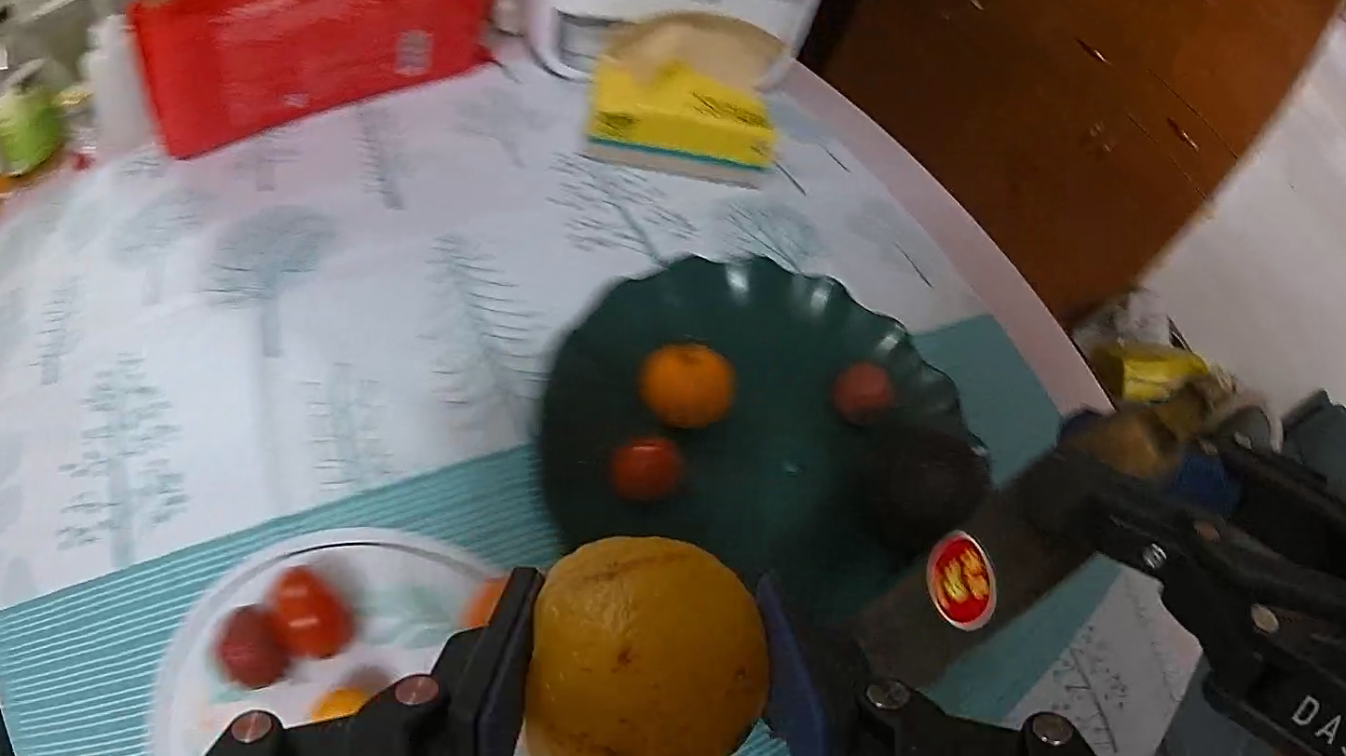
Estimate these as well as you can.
Question: Were the two exactly the same model, which would appear bigger in this gripper's view, the large yellow-orange citrus fruit @ 643,664 or the reddish round fruit @ 863,391?
Answer: the large yellow-orange citrus fruit

Question: If a tracker's offset is estimated x minus true x (rightward positive), and it put the estimate on the reddish round fruit @ 863,391 when the truth was the large yellow-orange citrus fruit @ 643,664, is the offset positive or negative?
Answer: positive

Question: With col = int(2 * x / width), which index would the white plate @ 188,708 get, column 1 or column 0?
Answer: column 0

Question: If a line-scan sensor read this frame column by column starting from the left edge, which would it capture first, the tomato @ 643,466 or the reddish round fruit @ 863,391?
Answer: the tomato

